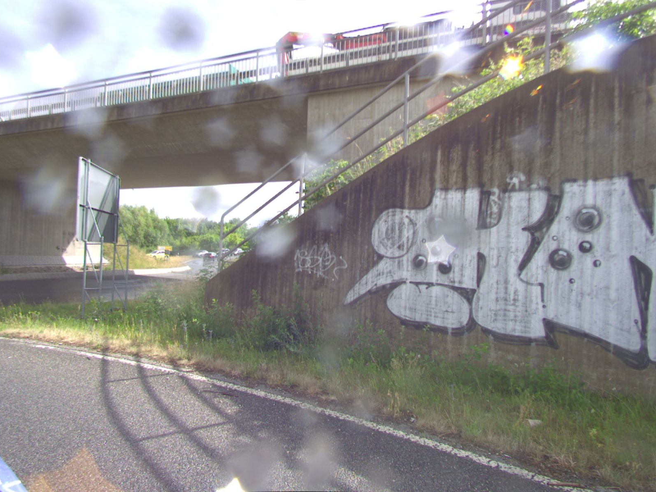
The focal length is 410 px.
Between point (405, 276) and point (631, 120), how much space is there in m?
3.07

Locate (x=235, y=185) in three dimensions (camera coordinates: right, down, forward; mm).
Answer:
(-5440, -3477, 23684)

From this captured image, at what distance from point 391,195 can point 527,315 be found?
2.37 meters

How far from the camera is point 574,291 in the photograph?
4.75 meters

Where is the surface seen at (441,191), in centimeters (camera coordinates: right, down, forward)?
(155, -73, 571)

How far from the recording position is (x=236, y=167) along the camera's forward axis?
18222 millimetres

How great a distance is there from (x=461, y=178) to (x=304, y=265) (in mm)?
2816

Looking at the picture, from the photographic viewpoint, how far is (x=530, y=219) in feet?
16.7

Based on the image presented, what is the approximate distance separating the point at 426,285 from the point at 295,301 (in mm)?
2223

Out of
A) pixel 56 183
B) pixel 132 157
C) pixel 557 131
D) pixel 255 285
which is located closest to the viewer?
pixel 557 131

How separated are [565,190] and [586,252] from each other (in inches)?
29.1

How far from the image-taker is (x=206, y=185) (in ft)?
78.8

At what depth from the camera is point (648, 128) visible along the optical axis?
174 inches

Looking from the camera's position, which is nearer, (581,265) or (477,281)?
(581,265)

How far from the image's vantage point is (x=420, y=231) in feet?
19.3

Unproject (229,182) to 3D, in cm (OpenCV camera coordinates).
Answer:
(-552, -347, 2259)

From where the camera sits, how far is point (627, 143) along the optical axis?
4551mm

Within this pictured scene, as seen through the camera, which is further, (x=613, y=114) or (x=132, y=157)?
(x=132, y=157)

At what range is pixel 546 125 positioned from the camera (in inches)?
198

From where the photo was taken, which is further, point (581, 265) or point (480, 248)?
point (480, 248)

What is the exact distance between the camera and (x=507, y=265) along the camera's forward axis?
520 cm

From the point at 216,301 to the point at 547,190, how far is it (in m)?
4.85

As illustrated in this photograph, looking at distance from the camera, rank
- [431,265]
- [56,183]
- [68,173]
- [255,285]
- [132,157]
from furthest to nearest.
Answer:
1. [56,183]
2. [68,173]
3. [132,157]
4. [255,285]
5. [431,265]
